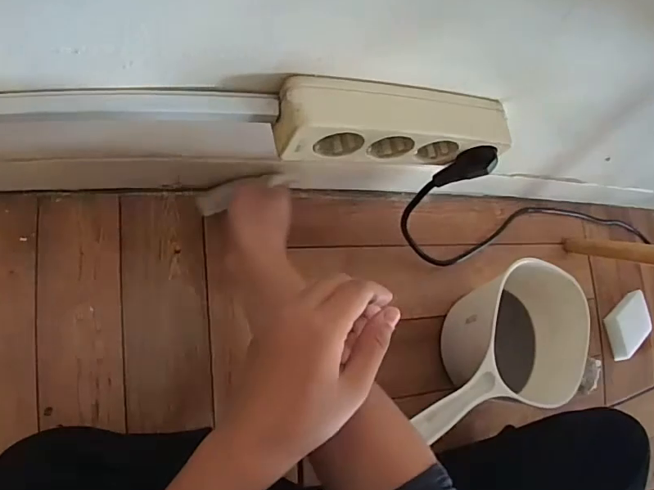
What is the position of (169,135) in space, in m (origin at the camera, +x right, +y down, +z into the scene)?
(-0.124, -0.089, 0.386)

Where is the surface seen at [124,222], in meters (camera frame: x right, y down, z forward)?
(-0.196, -0.023, 0.463)

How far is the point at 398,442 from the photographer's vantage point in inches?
12.41

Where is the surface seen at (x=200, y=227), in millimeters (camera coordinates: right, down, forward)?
(-125, -17, 490)

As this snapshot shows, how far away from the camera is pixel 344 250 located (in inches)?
21.62

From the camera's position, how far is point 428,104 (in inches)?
14.62

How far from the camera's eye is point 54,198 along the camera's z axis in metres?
0.437

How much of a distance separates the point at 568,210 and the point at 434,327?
315 millimetres

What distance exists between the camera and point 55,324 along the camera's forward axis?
41.3 cm

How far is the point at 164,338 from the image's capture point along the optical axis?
0.451 metres

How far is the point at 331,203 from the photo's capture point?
1.794 feet

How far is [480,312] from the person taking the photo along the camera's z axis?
19.76 inches

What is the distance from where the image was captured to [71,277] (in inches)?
16.91
